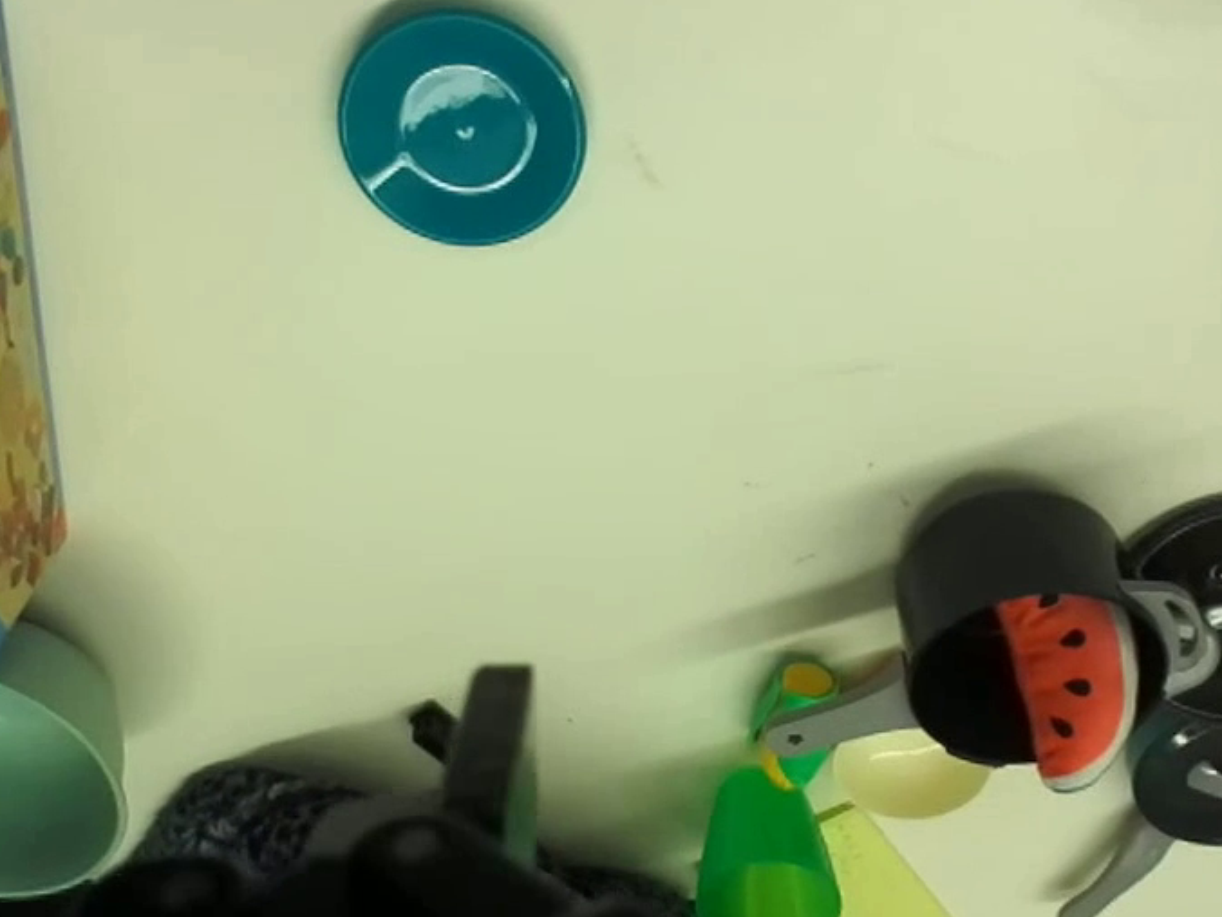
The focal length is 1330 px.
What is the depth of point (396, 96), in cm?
52.1
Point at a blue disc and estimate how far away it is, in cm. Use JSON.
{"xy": [458, 122], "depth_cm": 52.5}
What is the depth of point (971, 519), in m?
0.602
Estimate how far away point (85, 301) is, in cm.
59.5
